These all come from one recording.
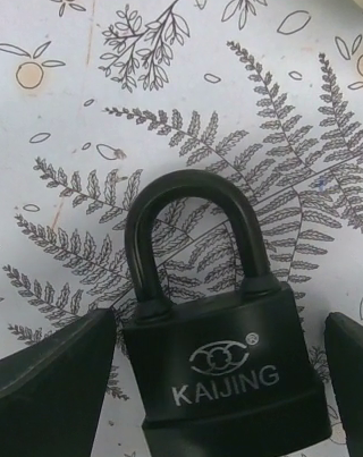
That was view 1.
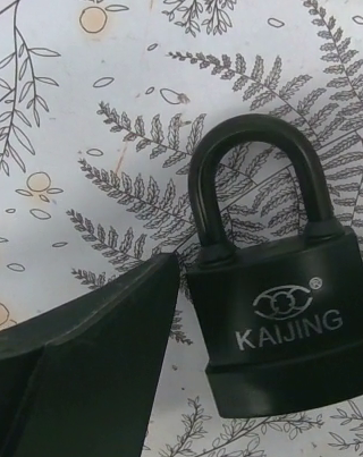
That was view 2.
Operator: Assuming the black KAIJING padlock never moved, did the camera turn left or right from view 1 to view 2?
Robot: Left.
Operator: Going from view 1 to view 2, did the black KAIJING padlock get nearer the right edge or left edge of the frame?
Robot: Right edge.
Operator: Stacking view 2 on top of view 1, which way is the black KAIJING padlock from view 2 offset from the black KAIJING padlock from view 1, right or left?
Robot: Right.
